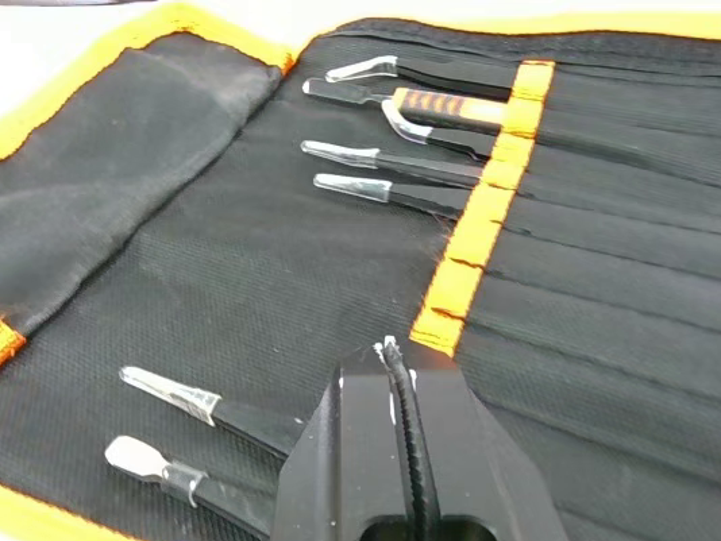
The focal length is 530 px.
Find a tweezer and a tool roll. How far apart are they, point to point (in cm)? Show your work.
Tweezer: at (489, 81), depth: about 17.2 cm
Tool roll: at (155, 232), depth: about 14.9 cm
Offset in the image plane: about 11.5 cm
Depth offset = 17.2 - 14.9 = 2.3 cm
Distance = sqrt(offset in the image plane^2 + depth offset^2) = sqrt(11.5^2 + 2.3^2) = 11.7 cm
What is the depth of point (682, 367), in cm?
10.9
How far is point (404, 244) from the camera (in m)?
0.138
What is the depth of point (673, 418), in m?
0.103
